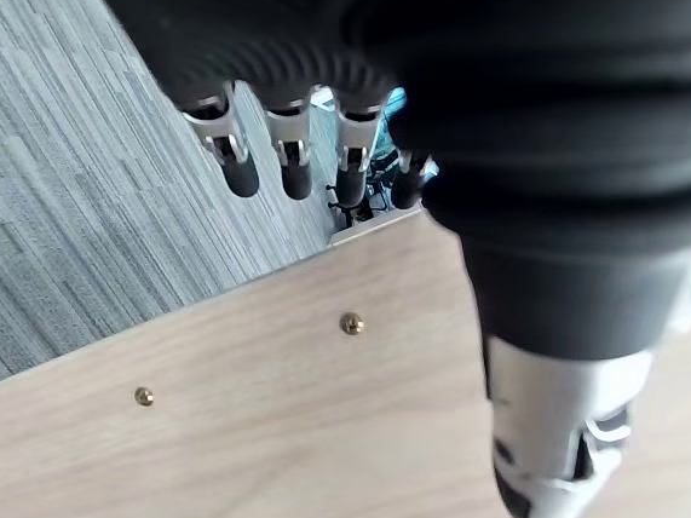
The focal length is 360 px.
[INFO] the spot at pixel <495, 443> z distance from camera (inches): 2.9
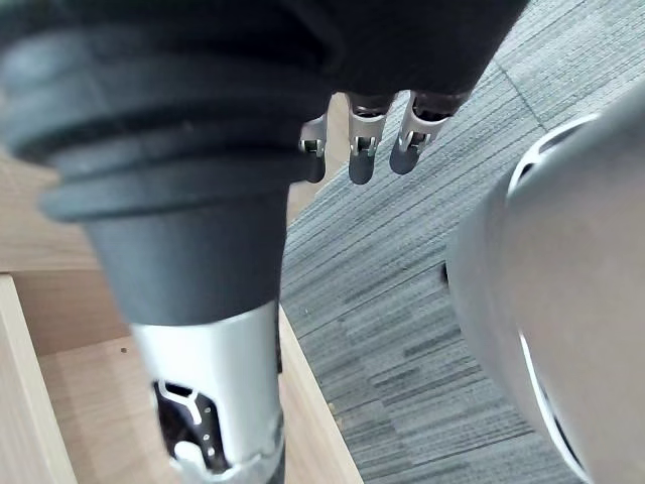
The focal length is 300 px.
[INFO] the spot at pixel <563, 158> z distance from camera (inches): 4.7
